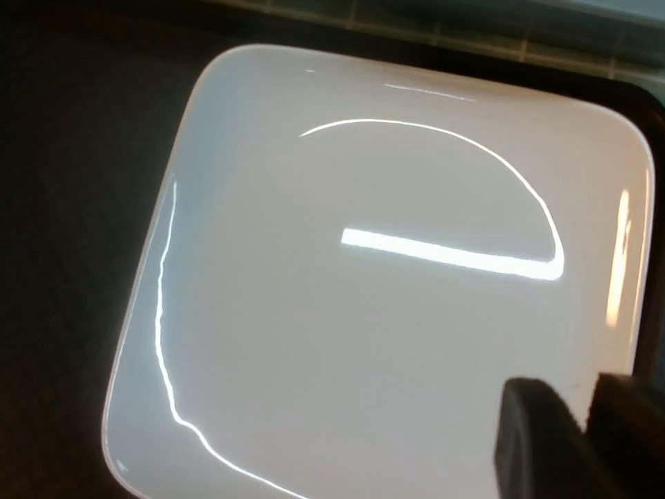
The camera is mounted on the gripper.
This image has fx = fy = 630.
Checking: how far is the spot at pixel (x=366, y=439) from my camera right now, in inches? Return JSON.
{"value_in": 12.0}
Compare the depth of the spot at pixel (x=624, y=446) and the spot at pixel (x=662, y=143); which is closer to the camera? Return JSON.
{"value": "spot at pixel (x=624, y=446)"}
If I'm looking through this camera, how far away is the spot at pixel (x=518, y=136), in inches? Return JSON.
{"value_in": 12.7}
i need the depth for the spot at pixel (x=422, y=202)
Report lengths in inches. Return JSON.
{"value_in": 12.8}
Estimate depth: the spot at pixel (x=312, y=267). Report lengths in inches. Return JSON.
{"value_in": 12.6}
Would you say the spot at pixel (x=298, y=172) lies more than 7 inches from where the camera is? Return JSON.
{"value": true}
Now find how far the spot at pixel (x=518, y=136) is from the spot at pixel (x=624, y=446). Report lengths in inches. Return JSON.
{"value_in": 9.9}
